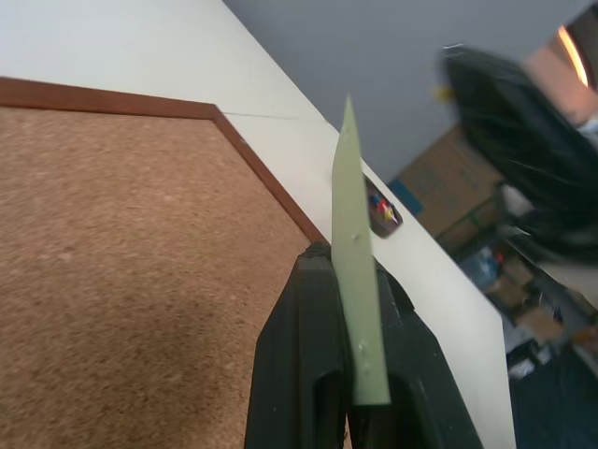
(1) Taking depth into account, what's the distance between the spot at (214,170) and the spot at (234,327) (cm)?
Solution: 11.9 cm.
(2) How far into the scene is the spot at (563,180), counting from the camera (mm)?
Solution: 131 mm.
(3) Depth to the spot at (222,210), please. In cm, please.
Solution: 23.0 cm.
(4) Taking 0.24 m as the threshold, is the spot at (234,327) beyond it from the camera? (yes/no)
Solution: No.
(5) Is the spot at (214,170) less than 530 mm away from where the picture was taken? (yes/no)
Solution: Yes.
